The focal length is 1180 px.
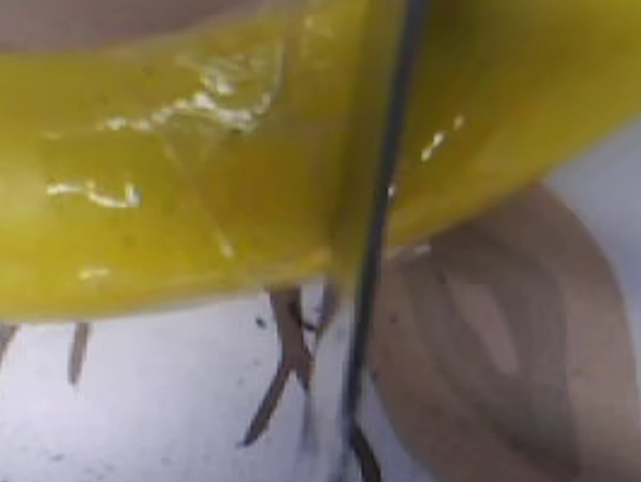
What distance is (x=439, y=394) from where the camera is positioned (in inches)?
6.25

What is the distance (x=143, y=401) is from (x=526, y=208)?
57 mm

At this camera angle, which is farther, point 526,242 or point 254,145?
point 526,242

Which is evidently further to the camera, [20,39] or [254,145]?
[20,39]

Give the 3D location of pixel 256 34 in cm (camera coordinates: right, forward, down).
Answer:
(-0.7, 12.6, -2.2)

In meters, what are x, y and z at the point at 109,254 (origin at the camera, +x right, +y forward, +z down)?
(-0.022, 0.125, 0.001)

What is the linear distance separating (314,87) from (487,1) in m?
0.020

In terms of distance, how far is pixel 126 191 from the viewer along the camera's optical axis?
124mm

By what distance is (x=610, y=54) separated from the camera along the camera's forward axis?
13.0 centimetres

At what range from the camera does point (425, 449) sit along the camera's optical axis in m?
0.159

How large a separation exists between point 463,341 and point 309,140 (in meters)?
0.046

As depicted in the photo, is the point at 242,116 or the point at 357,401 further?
the point at 357,401

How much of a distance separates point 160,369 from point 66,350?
0.013 meters

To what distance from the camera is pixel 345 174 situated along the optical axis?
12.7 cm

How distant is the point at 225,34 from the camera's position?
0.416ft

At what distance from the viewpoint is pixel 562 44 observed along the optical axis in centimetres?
12.8

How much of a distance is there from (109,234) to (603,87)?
2.21 inches

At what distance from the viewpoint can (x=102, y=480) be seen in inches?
6.09

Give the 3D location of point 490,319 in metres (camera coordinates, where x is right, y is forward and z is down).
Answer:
(0.023, 0.159, 0.011)

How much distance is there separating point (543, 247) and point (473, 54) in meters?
0.042

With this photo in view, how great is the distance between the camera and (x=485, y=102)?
128 mm
